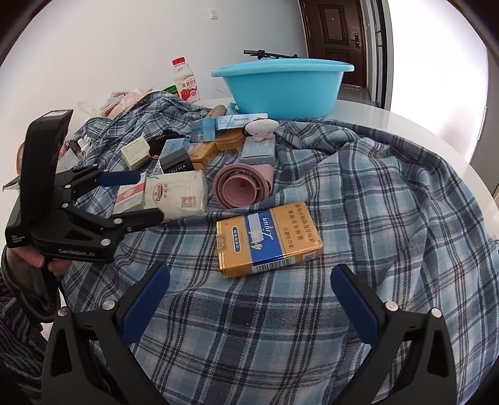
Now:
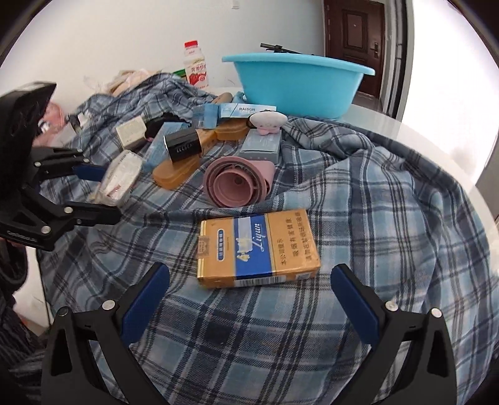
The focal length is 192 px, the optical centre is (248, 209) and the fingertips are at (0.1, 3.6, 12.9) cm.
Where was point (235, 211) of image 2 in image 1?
[243, 209]
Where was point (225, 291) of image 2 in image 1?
[245, 279]
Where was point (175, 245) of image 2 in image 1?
[194, 247]
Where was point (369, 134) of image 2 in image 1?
[354, 127]
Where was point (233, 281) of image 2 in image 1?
[251, 267]
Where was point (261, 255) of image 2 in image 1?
[272, 242]
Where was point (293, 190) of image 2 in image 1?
[291, 186]
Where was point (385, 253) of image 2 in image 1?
[379, 230]
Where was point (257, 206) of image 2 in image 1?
[261, 203]
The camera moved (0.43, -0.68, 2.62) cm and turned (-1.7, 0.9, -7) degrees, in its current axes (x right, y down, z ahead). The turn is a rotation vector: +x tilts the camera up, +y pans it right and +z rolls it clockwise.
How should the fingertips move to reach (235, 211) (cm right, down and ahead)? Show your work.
Same point in image 1: (243, 209)
Lens distortion: small
Corrected for the turn = (243, 209) rotated by (1.7, -0.9, 7) degrees = (240, 203)
Shift in y = 203 - 211 = -8 px, too small to triangulate
Depth: about 16.4 cm
Right of the camera = (x - centre x) * depth / focal length = (235 - 248) * 16.4 / 192 = -1.1 cm
Down from the camera = (y - centre y) * depth / focal length = (211 - 209) * 16.4 / 192 = 0.2 cm
Offset = (right, down, depth) - fingertips = (-1.1, 0.2, 16.4) - (0.1, 3.6, 12.9) = (-1.2, -3.4, 3.5) cm
Between the fingers? no
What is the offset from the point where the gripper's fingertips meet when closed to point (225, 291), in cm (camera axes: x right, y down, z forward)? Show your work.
Same point in image 1: (245, 279)
Lens distortion: too large to triangulate
Depth: about 13.3 cm
Right of the camera: about -1.7 cm
Down from the camera: about 6.2 cm
Offset = (right, down, depth) - fingertips = (-1.7, 6.2, 13.3) - (0.1, 3.6, 12.9) = (-1.8, 2.6, 0.4) cm
Between the fingers? no
